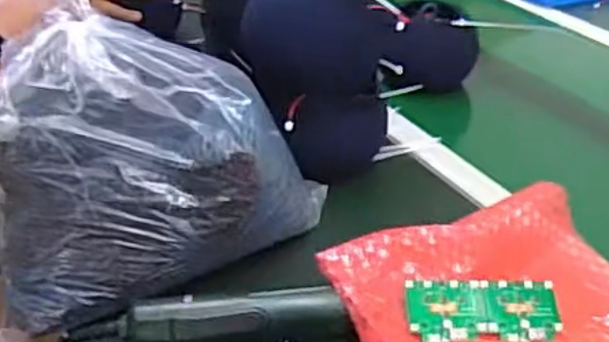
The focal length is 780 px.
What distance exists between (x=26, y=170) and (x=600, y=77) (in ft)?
3.26

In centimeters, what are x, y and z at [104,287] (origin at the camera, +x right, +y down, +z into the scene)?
(-15.4, 9.1, 61.5)

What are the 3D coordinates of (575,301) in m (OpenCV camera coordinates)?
(0.211, 0.102, 0.599)

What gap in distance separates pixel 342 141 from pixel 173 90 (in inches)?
8.33

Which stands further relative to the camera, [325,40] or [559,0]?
[559,0]

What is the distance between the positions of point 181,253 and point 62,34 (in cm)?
19.9

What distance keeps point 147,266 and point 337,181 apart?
23.8cm

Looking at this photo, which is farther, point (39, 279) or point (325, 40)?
point (325, 40)

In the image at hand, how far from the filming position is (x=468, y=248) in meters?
0.61

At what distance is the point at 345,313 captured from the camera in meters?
0.58

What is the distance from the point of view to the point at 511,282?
606 millimetres

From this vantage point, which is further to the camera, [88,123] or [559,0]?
[559,0]

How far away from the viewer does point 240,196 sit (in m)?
0.61

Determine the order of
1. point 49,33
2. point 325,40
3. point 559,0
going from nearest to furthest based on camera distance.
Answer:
point 49,33
point 325,40
point 559,0

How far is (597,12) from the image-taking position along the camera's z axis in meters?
1.24

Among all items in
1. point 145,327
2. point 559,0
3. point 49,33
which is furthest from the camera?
point 559,0

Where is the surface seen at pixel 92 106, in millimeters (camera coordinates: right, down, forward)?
(-163, -50, 612)

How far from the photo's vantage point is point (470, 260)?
0.61 m

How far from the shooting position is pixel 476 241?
60.7 centimetres

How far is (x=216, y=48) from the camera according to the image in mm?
860

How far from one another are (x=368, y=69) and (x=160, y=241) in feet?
0.92

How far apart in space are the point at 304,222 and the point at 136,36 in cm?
22.3

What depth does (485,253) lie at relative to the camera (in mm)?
608
